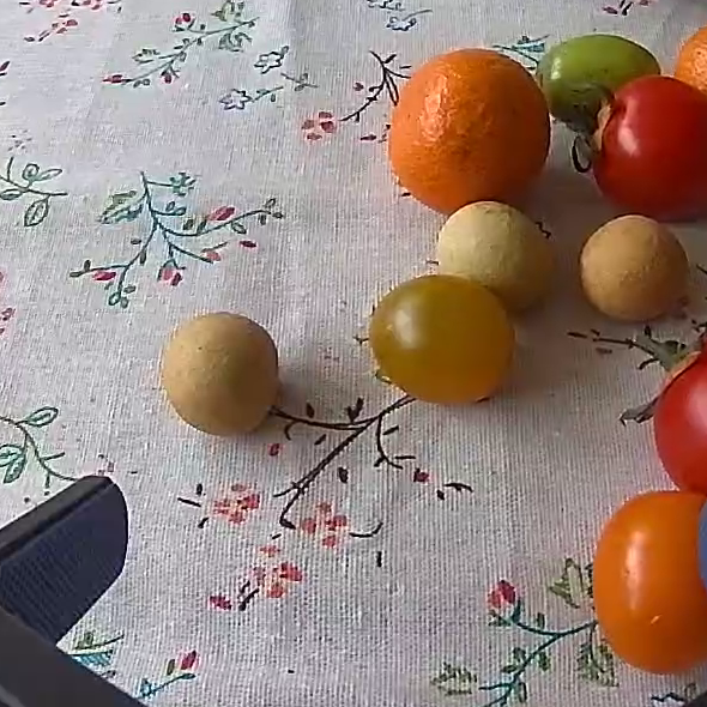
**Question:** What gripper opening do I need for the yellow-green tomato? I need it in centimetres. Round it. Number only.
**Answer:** 3

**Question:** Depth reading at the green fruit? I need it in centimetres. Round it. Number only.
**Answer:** 23

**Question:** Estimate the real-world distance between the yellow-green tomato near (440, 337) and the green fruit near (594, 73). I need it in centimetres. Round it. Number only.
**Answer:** 9

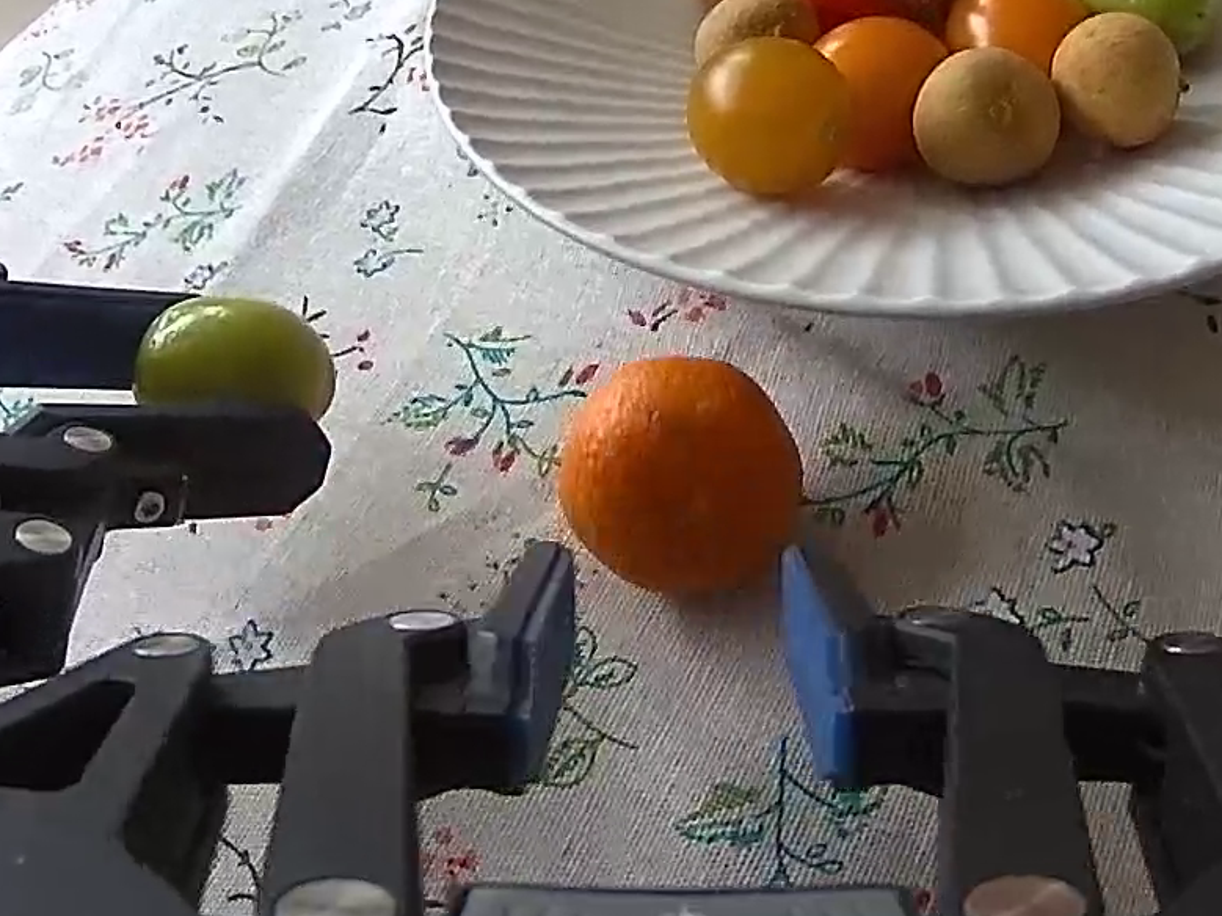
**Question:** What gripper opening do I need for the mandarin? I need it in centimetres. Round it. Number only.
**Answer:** 4

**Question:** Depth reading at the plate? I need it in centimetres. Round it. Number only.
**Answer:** 20

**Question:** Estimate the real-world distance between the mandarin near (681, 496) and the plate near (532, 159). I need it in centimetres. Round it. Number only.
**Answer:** 7

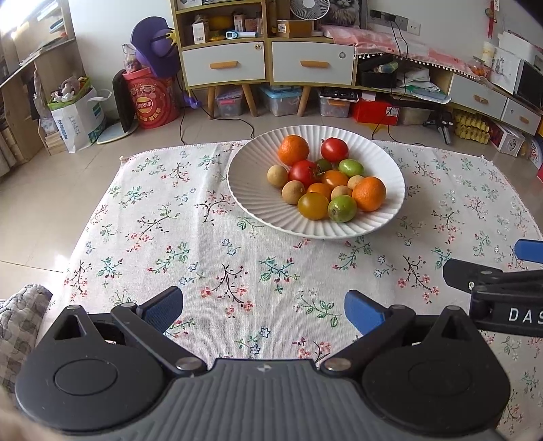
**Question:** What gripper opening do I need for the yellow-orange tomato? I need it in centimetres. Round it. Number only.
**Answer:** 3

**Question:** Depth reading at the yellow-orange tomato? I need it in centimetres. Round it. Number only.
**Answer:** 24

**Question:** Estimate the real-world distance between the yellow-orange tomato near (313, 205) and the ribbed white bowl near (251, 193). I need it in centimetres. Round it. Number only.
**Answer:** 7

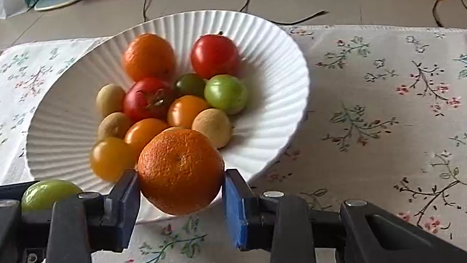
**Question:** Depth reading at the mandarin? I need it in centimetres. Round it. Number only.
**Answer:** 13

